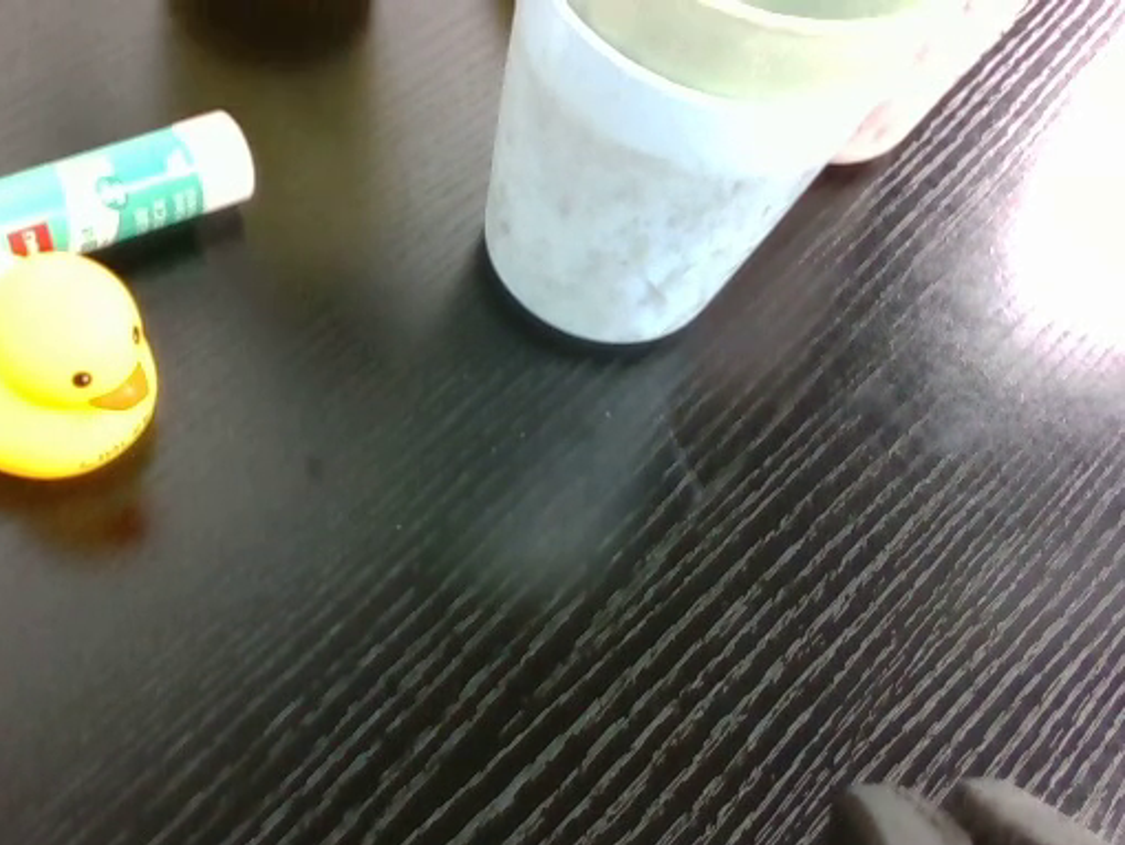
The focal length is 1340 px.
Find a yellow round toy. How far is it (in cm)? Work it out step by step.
Pixel: (29, 358)
Edge pixels: (14, 258), (48, 478)
Apparent size = sqrt((48 - 14)^2 + (478 - 258)^2) = 223 px
Actual size ≈ 4.2 cm
Distance from the camera = focal length * actual size / apparent size = 1340 * 4.2 / 223 = 25.2 cm
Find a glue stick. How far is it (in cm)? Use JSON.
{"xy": [118, 193], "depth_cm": 29.3}
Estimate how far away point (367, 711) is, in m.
0.261
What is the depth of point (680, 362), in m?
0.321
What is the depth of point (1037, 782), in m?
0.278
